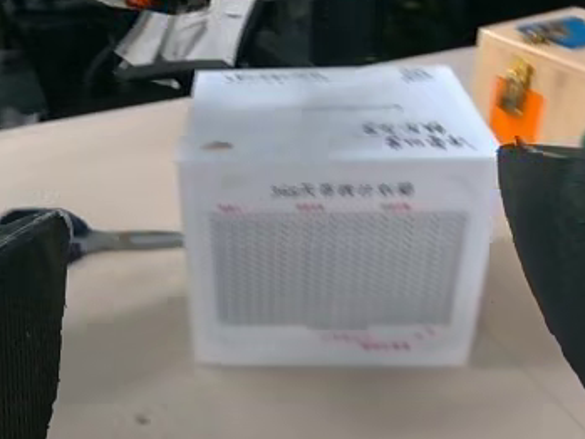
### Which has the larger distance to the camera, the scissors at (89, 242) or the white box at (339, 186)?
the scissors

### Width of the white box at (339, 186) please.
0.158 m

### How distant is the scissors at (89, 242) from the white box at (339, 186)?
0.225 m

